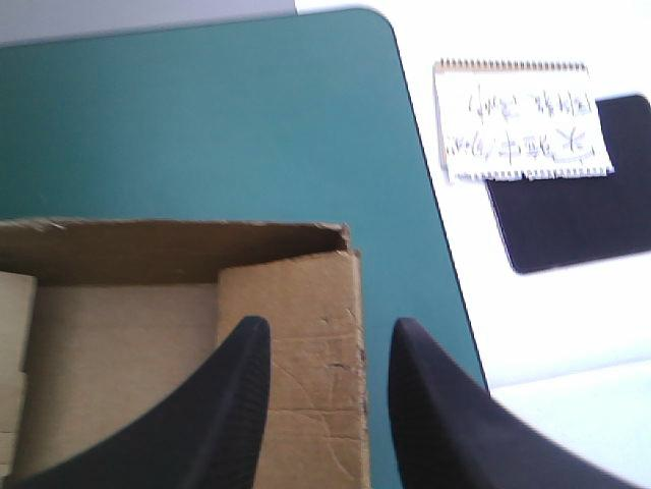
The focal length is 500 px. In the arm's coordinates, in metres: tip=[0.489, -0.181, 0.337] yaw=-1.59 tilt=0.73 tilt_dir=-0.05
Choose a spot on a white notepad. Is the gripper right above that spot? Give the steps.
White notepad: at (519, 122)
Going straight down, the gripper lands at: (313, 392)
Offset right in the image ~ 0.184 m
Offset up in the image ~ 0.241 m
Image right, in the arm's axes = (cos(yaw), sin(yaw)) = (cos(-1.59), sin(-1.59)) = (-0.019, -1.000)
Image up, in the arm's axes = (-sin(yaw), cos(yaw)) = (1.000, -0.019)
Move = offset right * image right + offset up * image up = 0.184 * (-0.019, -1.000) + 0.241 * (1.000, -0.019) = (0.238, -0.189) m
New position = tip + move = (0.489, -0.181) + (0.238, -0.189) = (0.727, -0.370) m
Distance to move = sqrt(0.238**2 + (-0.189)**2) = 0.304 m
Lined up (within 0.02 m)? 0.304 >= 0.02, so no
